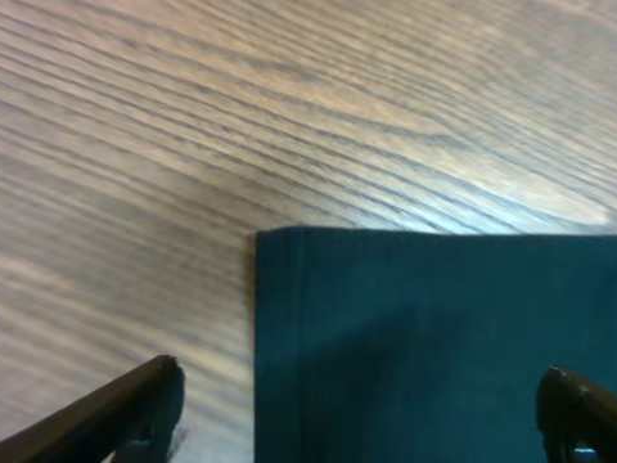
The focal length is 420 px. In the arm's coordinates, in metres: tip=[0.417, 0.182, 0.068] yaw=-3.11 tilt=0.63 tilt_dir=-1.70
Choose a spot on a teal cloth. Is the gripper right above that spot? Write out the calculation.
Teal cloth: pixel (418, 323)
Where the gripper would land: (339, 346)
Gap right in the image ≈ 0.032 m
Gap up in the image ≈ 0.009 m
Image right, in the arm's axes = (cos(yaw), sin(yaw)) = (cos(-3.11), sin(-3.11)) = (-1.000, -0.032)
Image up, in the arm's axes = (-sin(yaw), cos(yaw)) = (0.032, -1.000)
Move = gap right × image right + gap up × image up = 0.032 × (-1.000, -0.032) + 0.009 × (0.032, -1.000) = (-0.032, -0.010) m
Target = tip + move = (0.417, 0.182) + (-0.032, -0.010) = (0.385, 0.172) m
Distance to move = √((-0.032)² + (-0.010)²) = 0.034 m
Lined up (within 0.02 m)? 0.034 ≥ 0.02, so no
